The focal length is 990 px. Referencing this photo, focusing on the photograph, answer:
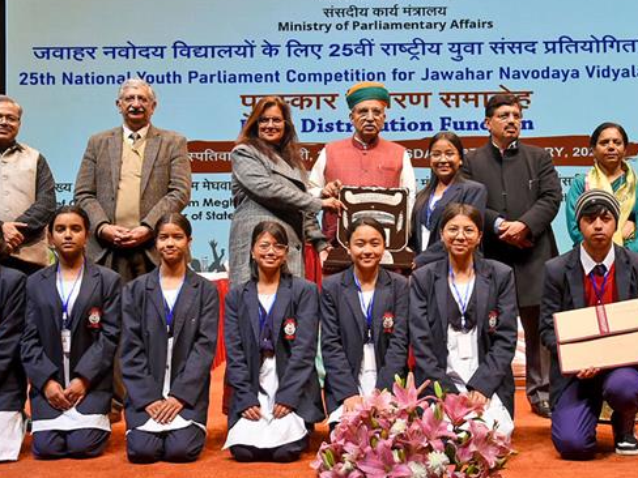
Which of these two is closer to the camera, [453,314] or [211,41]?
[453,314]

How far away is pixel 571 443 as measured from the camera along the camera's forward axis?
3.49 metres

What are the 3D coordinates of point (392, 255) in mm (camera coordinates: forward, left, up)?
(4241, -317, -70)

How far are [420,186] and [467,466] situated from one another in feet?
15.9

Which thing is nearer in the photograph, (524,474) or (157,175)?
(524,474)

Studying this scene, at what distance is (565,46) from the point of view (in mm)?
7156

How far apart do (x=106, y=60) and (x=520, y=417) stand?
4.58 m

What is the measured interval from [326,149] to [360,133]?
18 centimetres

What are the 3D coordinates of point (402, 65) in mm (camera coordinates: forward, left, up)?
(7325, -615, 1284)

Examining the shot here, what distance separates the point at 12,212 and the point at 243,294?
115 centimetres

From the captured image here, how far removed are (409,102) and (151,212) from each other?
3493mm

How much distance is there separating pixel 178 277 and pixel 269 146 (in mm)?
687

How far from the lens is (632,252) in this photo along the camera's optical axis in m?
3.79

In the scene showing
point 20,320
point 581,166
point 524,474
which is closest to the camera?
point 524,474

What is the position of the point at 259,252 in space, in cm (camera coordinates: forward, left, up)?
(390, 23, -5)

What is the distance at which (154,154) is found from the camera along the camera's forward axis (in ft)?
14.3

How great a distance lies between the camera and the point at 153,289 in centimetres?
394

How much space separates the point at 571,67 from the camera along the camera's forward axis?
7.15 metres

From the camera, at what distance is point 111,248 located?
4304mm

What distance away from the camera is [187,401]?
3.75 meters

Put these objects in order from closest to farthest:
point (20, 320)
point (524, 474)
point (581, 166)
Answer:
point (524, 474) < point (20, 320) < point (581, 166)

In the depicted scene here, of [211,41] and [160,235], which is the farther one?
[211,41]

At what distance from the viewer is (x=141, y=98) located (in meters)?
4.37
